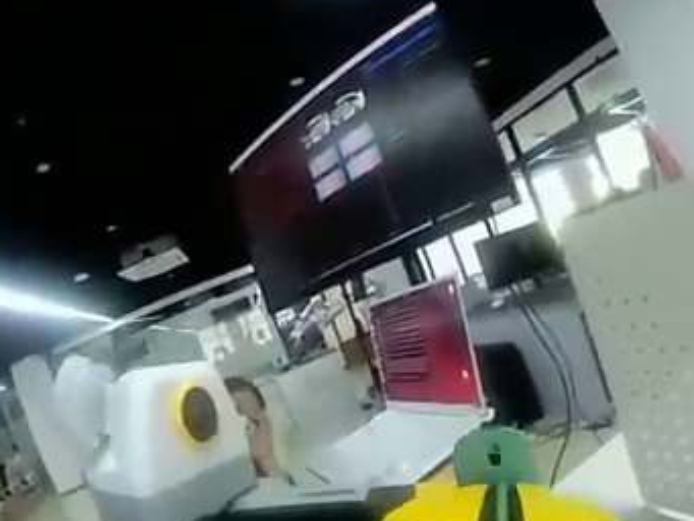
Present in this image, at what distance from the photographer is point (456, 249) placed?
5.477 meters

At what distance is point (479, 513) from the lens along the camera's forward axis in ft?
0.262

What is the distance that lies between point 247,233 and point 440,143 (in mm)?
511

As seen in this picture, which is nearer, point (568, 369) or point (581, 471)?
point (581, 471)

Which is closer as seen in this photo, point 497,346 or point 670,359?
point 670,359

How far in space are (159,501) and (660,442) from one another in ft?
1.465

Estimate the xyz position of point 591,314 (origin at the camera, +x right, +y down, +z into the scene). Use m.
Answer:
(0.245, 0.055, 0.383)

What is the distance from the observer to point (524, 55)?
10.521 ft

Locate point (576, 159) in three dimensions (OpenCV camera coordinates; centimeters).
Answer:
(220.8, -104.4, 373.5)

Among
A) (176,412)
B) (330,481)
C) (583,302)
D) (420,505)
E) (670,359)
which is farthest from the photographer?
(330,481)

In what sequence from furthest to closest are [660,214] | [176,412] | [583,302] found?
[583,302]
[660,214]
[176,412]

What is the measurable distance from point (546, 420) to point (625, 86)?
2880mm

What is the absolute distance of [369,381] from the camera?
15.171 ft

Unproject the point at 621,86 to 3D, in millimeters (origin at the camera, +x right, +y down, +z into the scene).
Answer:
(2256, -1600, 2974)

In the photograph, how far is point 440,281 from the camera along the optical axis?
28.83 inches

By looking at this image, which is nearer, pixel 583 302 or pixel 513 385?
pixel 583 302

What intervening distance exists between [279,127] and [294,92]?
7.949 ft

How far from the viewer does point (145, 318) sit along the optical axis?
19.535 feet

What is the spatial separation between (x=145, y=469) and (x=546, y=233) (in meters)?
3.099

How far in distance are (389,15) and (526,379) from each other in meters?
2.489

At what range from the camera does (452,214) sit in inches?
24.40

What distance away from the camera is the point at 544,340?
7.767 ft

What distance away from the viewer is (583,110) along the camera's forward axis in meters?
3.489
